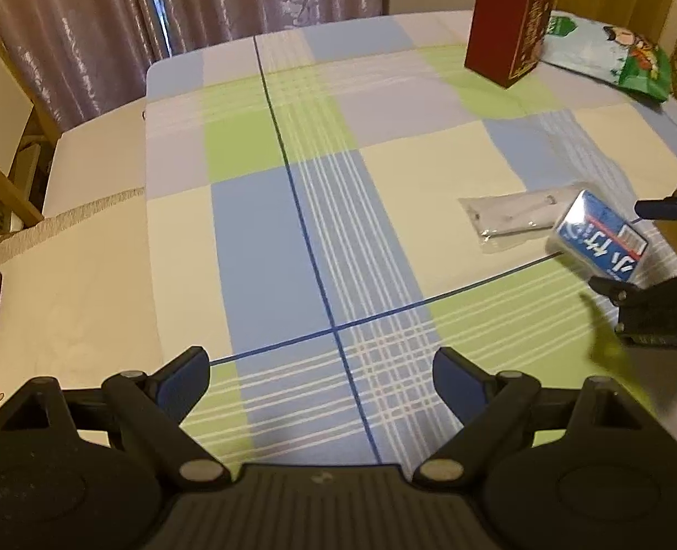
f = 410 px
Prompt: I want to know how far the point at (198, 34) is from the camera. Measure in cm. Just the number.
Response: 117.3

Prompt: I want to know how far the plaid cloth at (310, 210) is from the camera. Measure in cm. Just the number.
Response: 34.2

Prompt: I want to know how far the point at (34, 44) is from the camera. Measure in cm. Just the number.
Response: 90.3

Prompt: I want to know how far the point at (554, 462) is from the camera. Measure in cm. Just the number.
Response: 5.7

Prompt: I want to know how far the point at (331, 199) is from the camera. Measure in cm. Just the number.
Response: 34.8

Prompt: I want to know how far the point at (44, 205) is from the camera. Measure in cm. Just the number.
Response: 77.3

